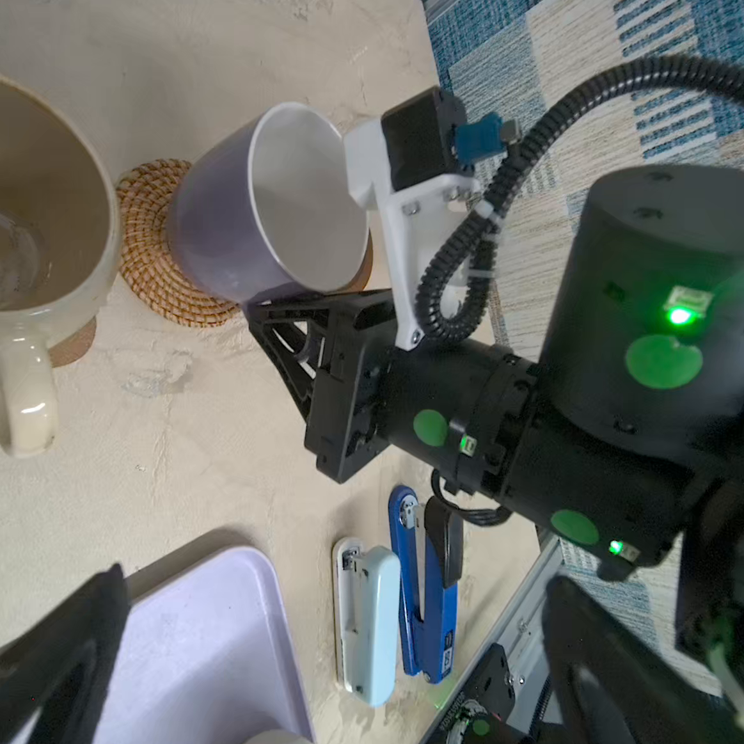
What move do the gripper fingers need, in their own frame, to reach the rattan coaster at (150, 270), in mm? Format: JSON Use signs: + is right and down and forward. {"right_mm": -112, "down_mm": -11, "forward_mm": 205}
